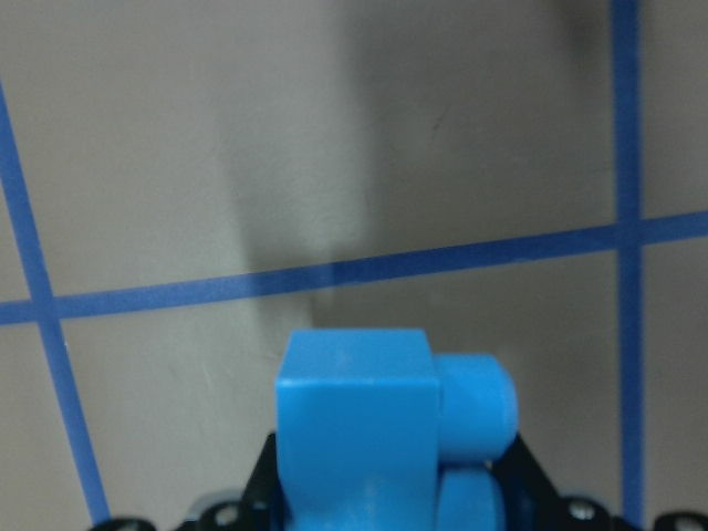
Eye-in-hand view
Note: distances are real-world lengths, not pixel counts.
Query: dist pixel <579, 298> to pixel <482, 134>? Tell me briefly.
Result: The distance is about 76 mm.
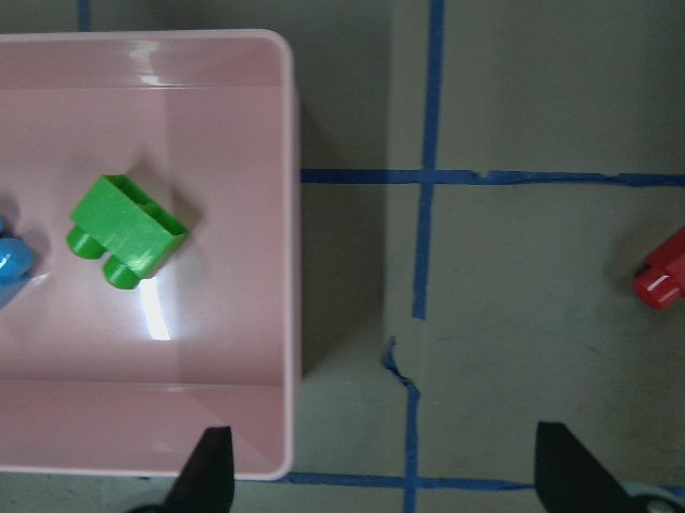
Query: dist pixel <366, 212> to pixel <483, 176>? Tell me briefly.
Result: The distance is about 85 mm.
